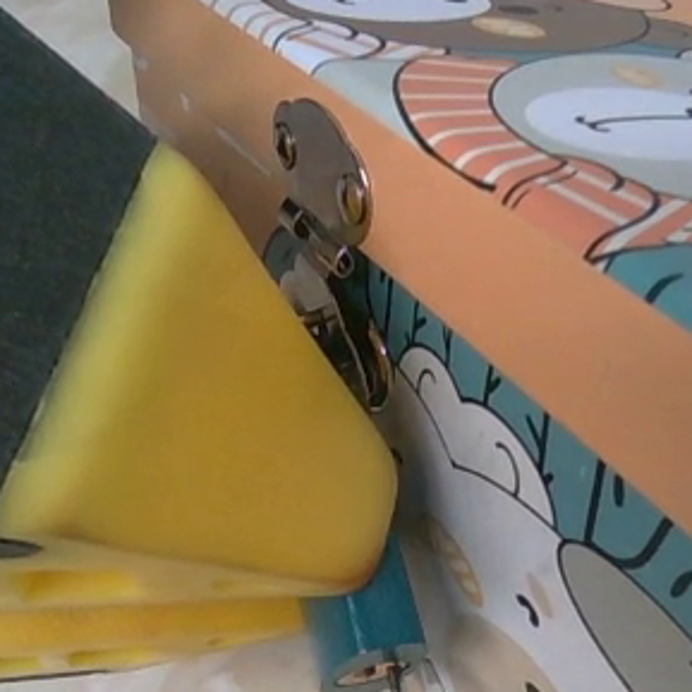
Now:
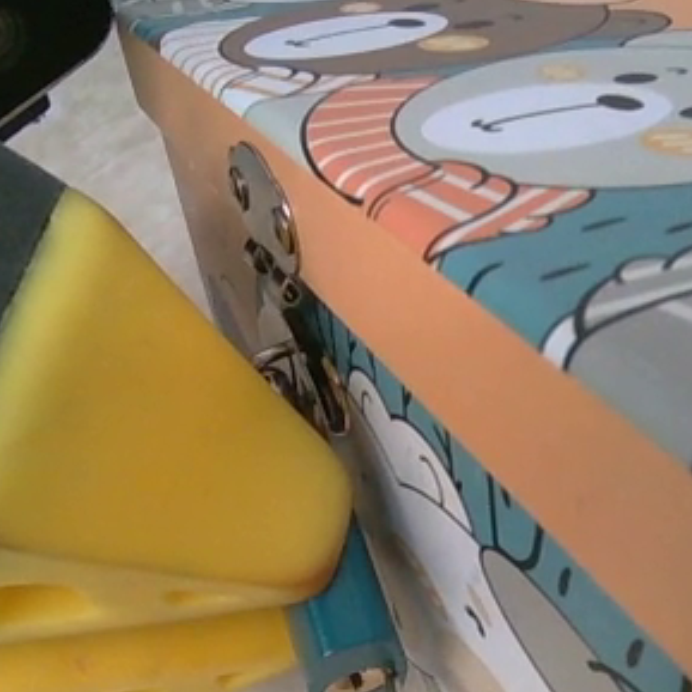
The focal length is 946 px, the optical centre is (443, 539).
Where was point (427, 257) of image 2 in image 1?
[589, 257]
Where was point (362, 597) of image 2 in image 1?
moved
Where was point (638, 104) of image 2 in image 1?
out of view
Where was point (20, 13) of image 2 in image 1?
moved
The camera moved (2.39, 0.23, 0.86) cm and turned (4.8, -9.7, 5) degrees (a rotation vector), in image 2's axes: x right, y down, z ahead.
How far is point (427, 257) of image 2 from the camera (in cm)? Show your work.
Match in image 1: (589, 257)
Lens distortion: small
With the camera's turn undone = (589, 257) rotated by (-4.8, 9.7, -5) degrees = (731, 313)
Disparity in x = 731 - 427 = 304 px
Pixels from centre = 731 - 443 = 288 px
Depth = (focal length * move right - pixels from centre * move ahead) / disparity = (946 * 2.39 - 288 * 0.86) / 304 = (2260.94 - 247.68) / 304 = 2013.26 / 304 = 6.6 cm
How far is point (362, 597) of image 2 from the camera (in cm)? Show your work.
Match in image 1: it moved, so can't triangulate
Depth: about 9.7 cm
